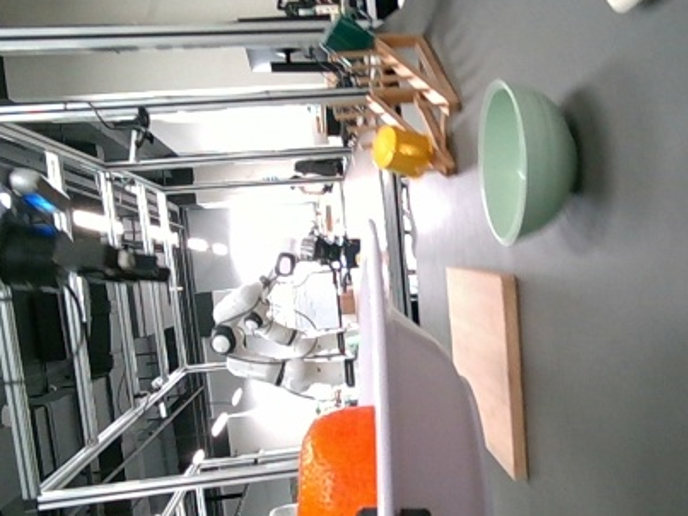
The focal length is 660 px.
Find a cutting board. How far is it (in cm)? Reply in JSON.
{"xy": [483, 325], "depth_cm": 84.8}
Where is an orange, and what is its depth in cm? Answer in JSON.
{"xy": [337, 482], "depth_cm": 21.1}
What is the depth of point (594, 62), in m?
0.49
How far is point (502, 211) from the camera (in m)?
0.63
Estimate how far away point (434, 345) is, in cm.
19.8
